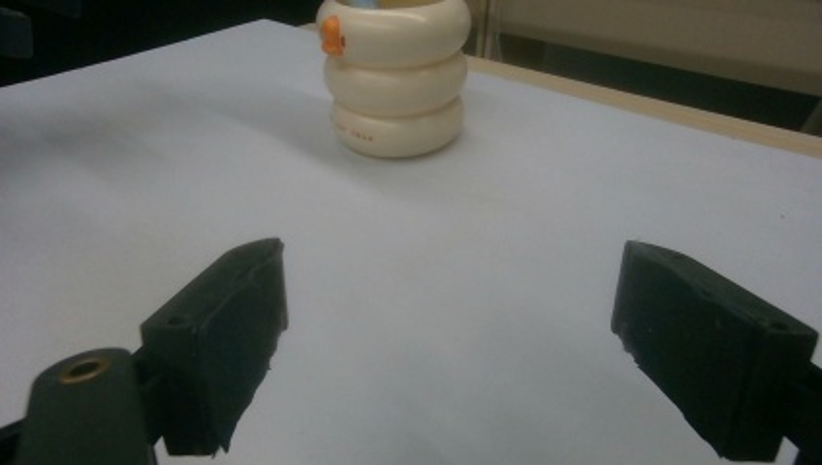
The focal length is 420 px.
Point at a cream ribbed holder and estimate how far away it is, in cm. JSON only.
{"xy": [392, 43], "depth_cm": 25.4}
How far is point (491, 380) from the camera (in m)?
0.178
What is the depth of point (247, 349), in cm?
7.6
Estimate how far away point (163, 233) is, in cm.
25.1
